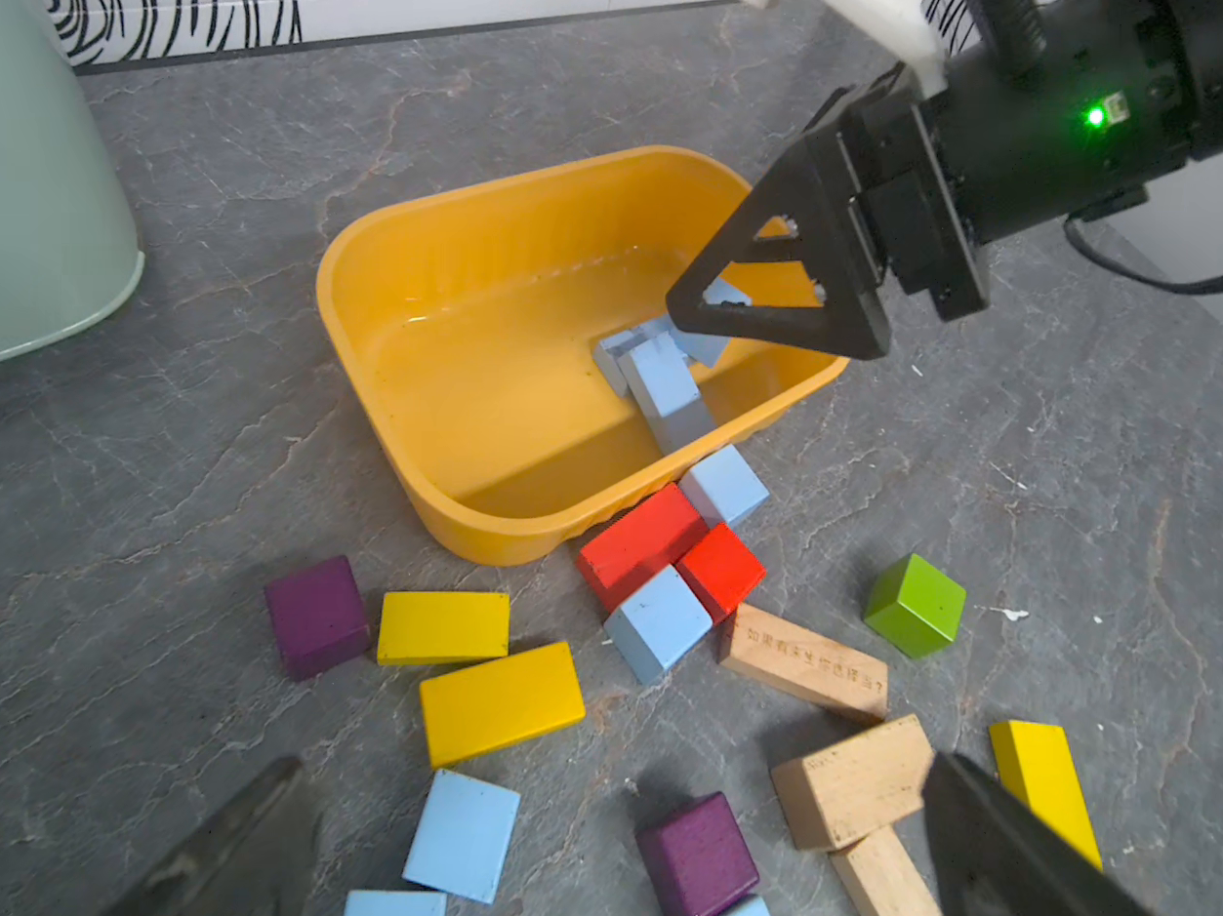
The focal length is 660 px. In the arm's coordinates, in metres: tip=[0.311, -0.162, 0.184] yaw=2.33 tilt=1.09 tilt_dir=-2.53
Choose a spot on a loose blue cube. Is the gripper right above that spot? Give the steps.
Loose blue cube: at (464, 837)
Where the gripper would land: (497, 832)
Offset right in the image ≈ -0.011 m
Offset up in the image ≈ -0.002 m
Image right, in the arm's axes = (cos(yaw), sin(yaw)) = (cos(2.33), sin(2.33)) = (-0.688, 0.725)
Image up, in the arm's axes = (-sin(yaw), cos(yaw)) = (-0.725, -0.688)
Move = offset right × image right + offset up × image up = -0.011 × (-0.688, 0.725) + (-0.002) × (-0.725, -0.688) = (0.009, -0.007) m
New position = tip + move = (0.311, -0.162) + (0.009, -0.007) = (0.320, -0.169) m
Distance to move = √(0.009² + (-0.007)²) = 0.011 m
Lined up (within 0.02 m)? 0.011 < 0.02, so yes
